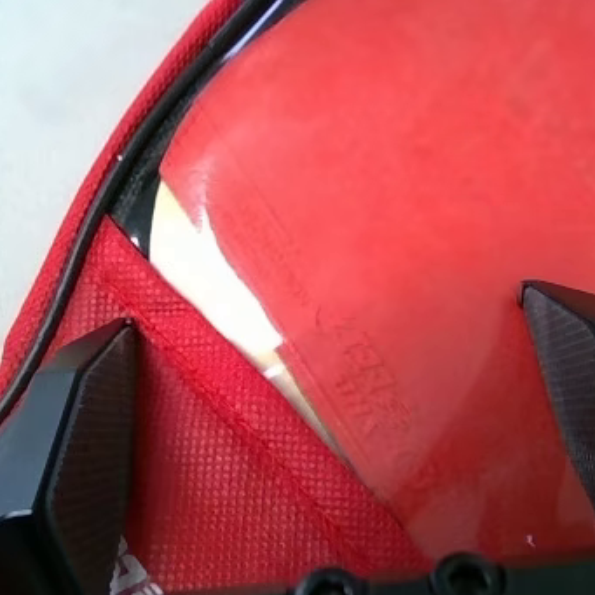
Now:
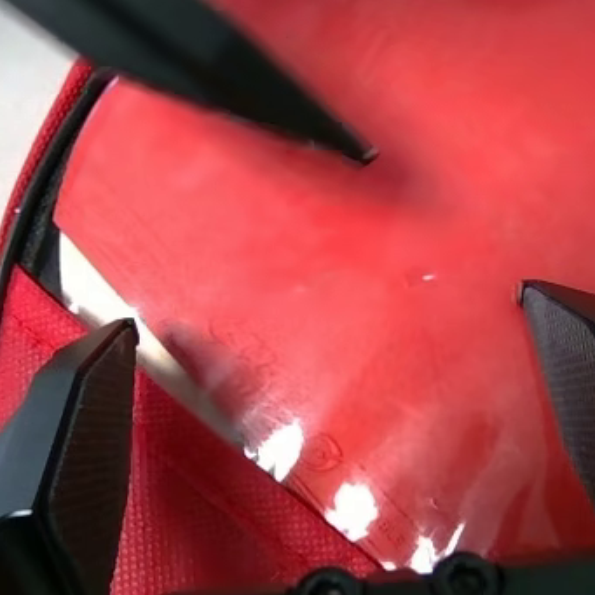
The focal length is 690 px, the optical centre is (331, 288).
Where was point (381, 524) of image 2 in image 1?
out of view
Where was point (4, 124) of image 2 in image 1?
[117, 81]
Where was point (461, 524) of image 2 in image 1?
out of view
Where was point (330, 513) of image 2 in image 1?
out of view
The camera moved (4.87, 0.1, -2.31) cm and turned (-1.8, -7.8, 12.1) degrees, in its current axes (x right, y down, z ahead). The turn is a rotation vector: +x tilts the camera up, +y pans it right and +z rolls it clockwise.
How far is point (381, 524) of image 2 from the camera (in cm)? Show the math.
In image 1: out of view, so can't triangulate
Depth ~ 13.2 cm
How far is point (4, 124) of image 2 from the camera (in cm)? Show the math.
In image 1: (117, 81)
Lens distortion: small
With the camera's turn undone = (117, 81) rotated by (1.8, 7.8, -12.1) degrees = (175, 104)
Disparity in x = 175 - 4 = 171 px
Pixels from centre = 175 - 331 = -156 px
Depth = (focal length * move right - pixels from centre * move ahead) / disparity = (690 * 4.87 - (-156) * (-2.31)) / 171 = (3360.3 - 360.36) / 171 = 2999.94 / 171 = 17.5 cm
